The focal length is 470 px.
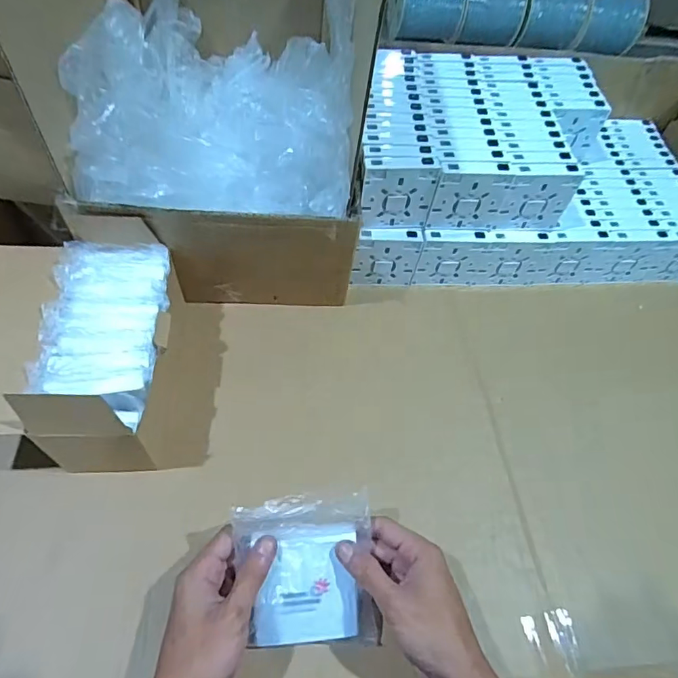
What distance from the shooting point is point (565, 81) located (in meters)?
0.651

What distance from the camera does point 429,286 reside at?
653mm

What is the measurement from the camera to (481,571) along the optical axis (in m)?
0.454

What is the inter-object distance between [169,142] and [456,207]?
0.332 m

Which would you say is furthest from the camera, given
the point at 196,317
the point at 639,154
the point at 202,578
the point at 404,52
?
the point at 639,154

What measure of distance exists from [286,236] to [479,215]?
0.807ft

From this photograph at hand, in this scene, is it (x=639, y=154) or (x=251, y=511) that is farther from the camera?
(x=639, y=154)

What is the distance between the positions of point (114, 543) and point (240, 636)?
7.66 inches

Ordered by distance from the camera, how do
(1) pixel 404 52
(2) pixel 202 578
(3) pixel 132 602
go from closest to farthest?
(2) pixel 202 578
(3) pixel 132 602
(1) pixel 404 52

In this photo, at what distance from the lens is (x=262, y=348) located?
58.4 cm

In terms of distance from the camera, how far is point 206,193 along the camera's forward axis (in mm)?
502

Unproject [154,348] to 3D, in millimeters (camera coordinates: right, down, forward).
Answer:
(-176, 9, 449)

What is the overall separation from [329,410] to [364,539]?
0.196m

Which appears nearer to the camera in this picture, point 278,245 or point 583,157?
point 278,245

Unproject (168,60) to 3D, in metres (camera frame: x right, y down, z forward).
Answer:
(-0.209, -0.342, 0.575)

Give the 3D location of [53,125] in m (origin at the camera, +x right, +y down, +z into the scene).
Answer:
(-0.258, -0.193, 0.425)

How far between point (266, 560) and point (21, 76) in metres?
0.431

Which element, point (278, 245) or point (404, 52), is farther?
point (404, 52)

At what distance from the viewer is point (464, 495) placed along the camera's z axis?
49.5cm

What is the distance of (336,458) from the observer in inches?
20.50

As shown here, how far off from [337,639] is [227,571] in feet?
0.347

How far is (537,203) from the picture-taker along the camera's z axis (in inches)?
22.59

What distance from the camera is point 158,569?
17.89 inches
